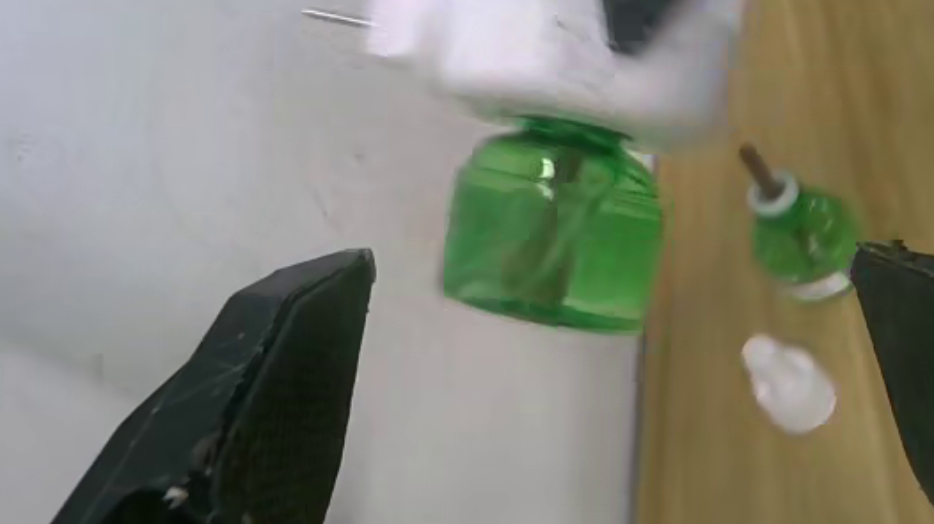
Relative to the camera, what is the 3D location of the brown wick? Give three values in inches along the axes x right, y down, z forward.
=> (3.5, -0.4, 11.7)
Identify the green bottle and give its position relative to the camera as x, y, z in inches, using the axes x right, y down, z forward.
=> (0.0, 0.1, 4.3)
